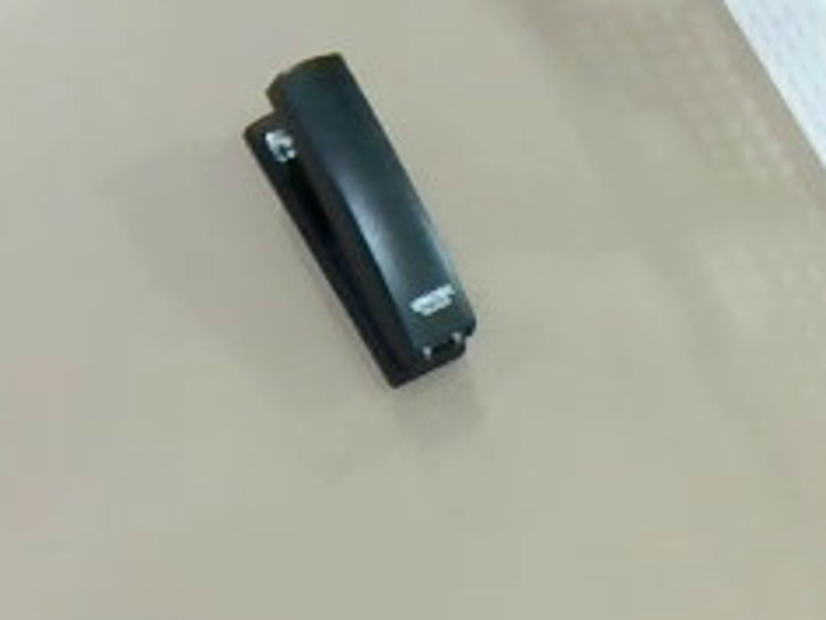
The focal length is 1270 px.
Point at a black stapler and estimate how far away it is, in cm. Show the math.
Pixel: (320, 141)
Endpoints: (281, 73), (440, 366)
Span in the image = sqrt((440 - 281)^2 + (366 - 73)^2) = 333 px
Physical span: about 11.9 cm
Depth = focal length * physical span / span in the image = 1270 * 11.9 / 333 = 45.4 cm
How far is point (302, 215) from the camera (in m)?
0.473
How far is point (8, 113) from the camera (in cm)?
47.4
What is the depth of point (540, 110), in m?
0.518
